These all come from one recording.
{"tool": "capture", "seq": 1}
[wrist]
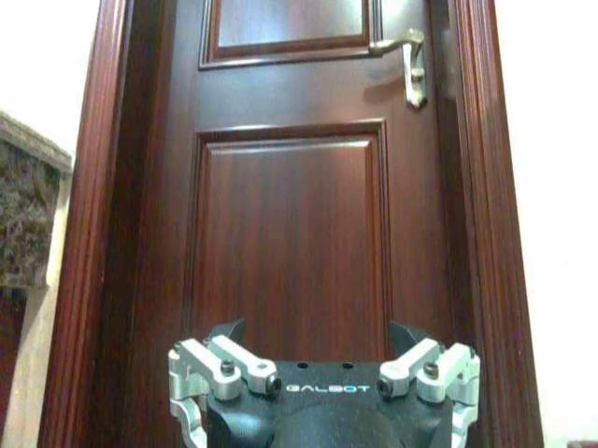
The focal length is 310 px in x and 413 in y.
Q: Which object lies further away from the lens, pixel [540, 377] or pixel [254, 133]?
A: pixel [254, 133]
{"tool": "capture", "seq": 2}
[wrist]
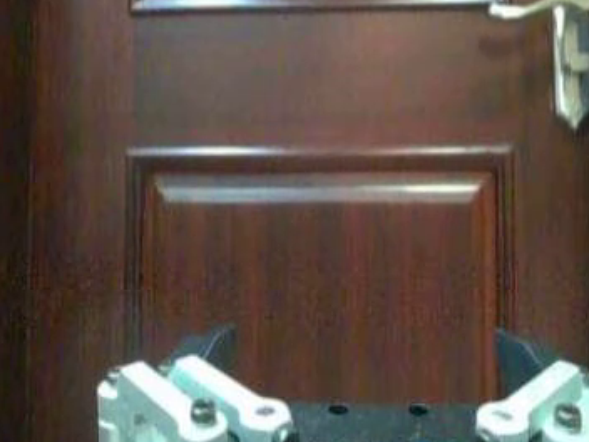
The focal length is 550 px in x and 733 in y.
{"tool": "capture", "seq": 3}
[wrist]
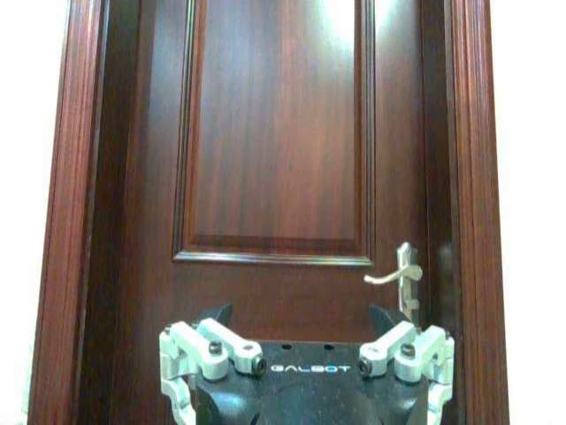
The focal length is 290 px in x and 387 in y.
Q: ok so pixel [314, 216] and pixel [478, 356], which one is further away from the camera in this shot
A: pixel [314, 216]
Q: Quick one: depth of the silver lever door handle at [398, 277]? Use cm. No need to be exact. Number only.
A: 62
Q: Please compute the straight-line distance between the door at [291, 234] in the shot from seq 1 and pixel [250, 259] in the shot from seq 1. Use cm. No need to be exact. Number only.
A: 10
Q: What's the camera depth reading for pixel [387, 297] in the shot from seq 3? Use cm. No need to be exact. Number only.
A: 62
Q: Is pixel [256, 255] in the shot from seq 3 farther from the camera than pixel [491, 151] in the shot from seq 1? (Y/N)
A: Y
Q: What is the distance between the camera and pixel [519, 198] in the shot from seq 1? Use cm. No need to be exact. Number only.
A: 53
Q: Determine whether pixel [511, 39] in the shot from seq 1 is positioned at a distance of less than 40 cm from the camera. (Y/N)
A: N
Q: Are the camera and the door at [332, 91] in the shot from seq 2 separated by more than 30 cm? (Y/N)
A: Y
